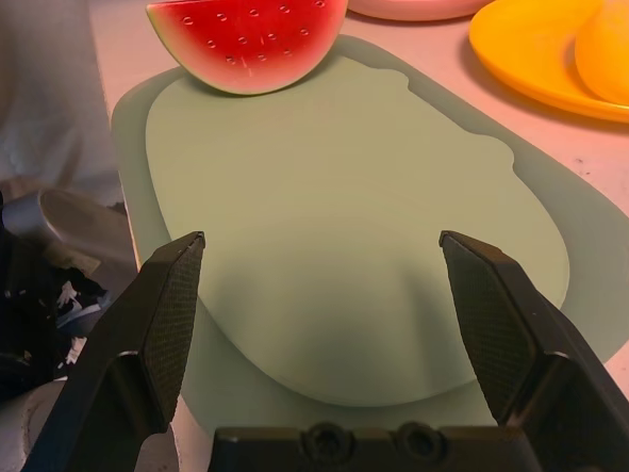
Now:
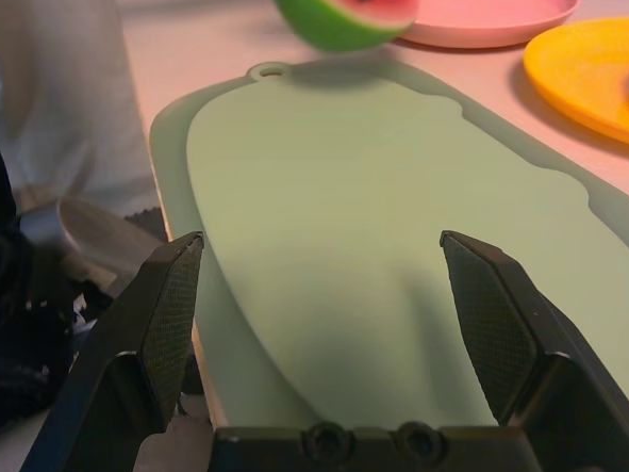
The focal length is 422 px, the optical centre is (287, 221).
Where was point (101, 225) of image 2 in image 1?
[82, 213]
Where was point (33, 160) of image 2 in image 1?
[19, 151]
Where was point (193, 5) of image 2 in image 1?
out of view
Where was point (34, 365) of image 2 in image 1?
[16, 351]
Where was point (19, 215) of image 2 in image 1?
[2, 207]
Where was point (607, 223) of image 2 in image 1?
[530, 188]
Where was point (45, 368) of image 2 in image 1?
[27, 353]
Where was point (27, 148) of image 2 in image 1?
[12, 140]
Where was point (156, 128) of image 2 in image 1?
[117, 118]
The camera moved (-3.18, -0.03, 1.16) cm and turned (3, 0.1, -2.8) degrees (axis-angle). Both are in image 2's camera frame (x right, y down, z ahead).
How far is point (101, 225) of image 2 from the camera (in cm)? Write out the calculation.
In image 1: (82, 213)
Lens distortion: small
With the camera's turn undone = (82, 213) rotated by (-3, -0.1, 2.8) degrees = (81, 225)
Shift in x = 81 − 101 = -20 px
Pixels from centre = 81 − 287 = -206 px
Depth = (focal length × move right − pixels from centre × move ahead) ÷ shift = (422 × (-3.18) − (-206) × 1.16) ÷ (-20) = (-1341.96 − (-238.96)) ÷ (-20) = -1103 ÷ (-20) = 55.1 cm
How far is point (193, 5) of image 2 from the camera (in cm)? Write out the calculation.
In image 1: out of view, so can't triangulate
Depth ≈ 49.4 cm
